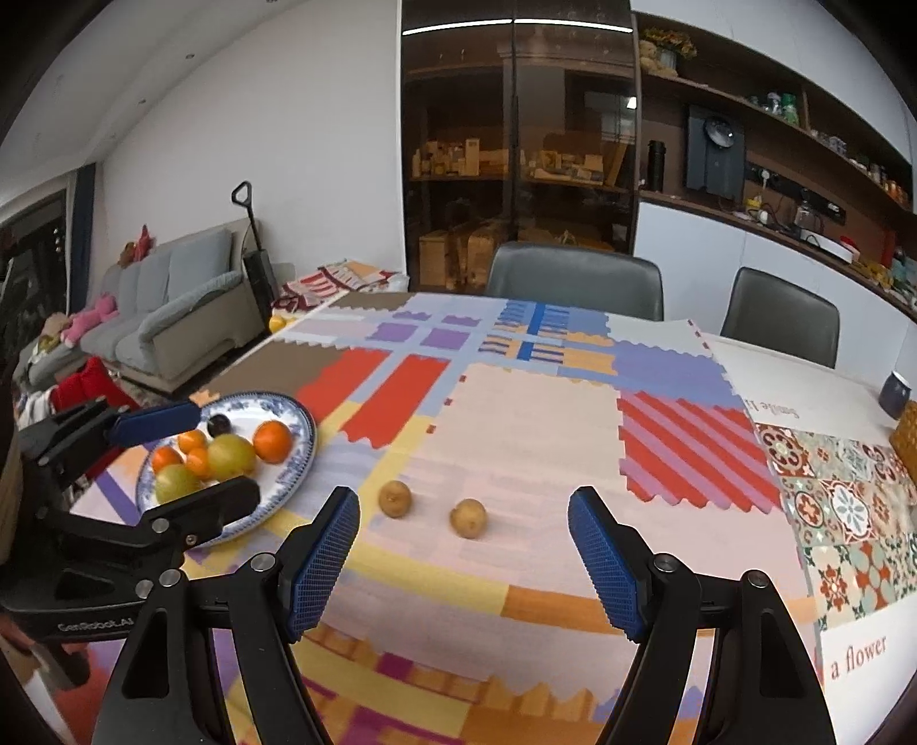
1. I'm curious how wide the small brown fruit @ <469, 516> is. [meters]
~0.027 meters
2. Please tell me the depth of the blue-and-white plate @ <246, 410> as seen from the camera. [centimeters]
~35.6 centimeters
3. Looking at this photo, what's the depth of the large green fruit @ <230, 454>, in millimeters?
~249 millimeters
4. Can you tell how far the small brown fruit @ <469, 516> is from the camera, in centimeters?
~23.1 centimeters
